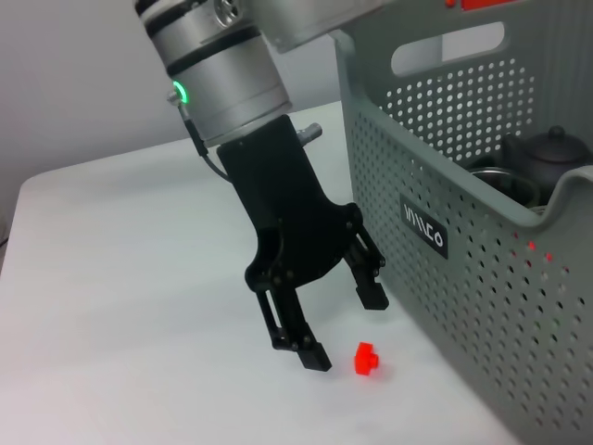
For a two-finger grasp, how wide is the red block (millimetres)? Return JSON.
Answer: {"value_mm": 16}
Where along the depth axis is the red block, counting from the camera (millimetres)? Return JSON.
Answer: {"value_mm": 382}
